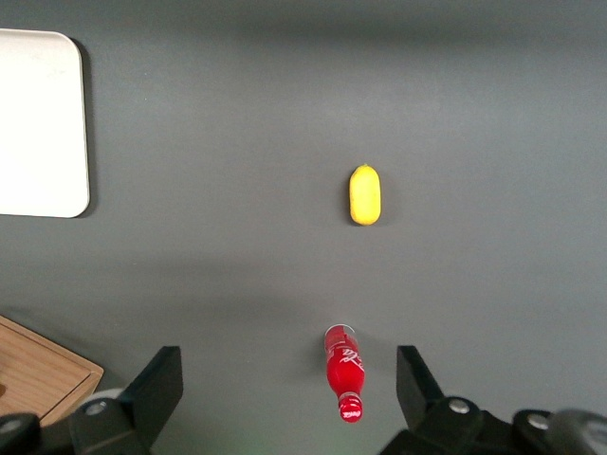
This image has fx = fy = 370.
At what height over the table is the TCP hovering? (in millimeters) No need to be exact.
428 millimetres
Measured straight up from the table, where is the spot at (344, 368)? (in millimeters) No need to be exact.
124 millimetres
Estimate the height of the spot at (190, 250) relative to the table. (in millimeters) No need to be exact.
0 millimetres
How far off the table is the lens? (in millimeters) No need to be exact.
572 millimetres
